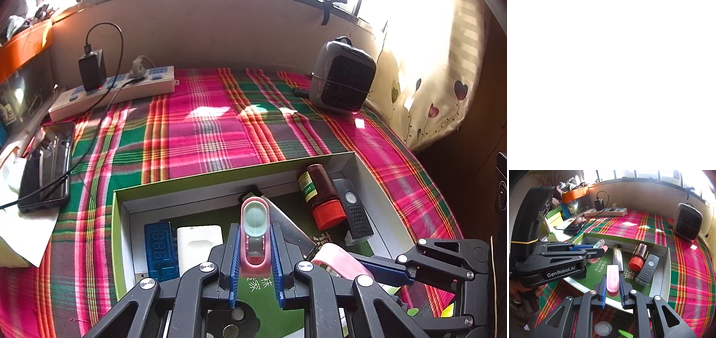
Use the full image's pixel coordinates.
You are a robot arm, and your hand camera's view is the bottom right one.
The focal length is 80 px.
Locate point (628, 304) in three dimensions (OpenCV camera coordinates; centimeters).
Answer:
(1.6, 4.5, 6.4)

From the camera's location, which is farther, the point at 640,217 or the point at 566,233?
the point at 640,217

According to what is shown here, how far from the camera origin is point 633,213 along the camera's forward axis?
1.217 feet

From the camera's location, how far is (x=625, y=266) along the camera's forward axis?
0.173 m

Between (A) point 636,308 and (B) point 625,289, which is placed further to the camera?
(B) point 625,289

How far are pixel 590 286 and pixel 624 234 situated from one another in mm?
190

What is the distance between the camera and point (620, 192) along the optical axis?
0.387 metres

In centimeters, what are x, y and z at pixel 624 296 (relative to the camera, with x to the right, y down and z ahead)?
(1.3, 4.0, 7.1)

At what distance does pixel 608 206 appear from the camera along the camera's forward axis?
0.500 metres

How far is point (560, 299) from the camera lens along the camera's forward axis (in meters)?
0.137

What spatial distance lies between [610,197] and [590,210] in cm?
17.0

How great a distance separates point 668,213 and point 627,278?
1.468 feet

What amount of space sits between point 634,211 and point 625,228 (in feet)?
0.698

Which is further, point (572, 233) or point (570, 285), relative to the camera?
point (572, 233)

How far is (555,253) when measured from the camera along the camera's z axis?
80mm

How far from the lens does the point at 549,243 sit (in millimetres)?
115

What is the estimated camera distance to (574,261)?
79 mm
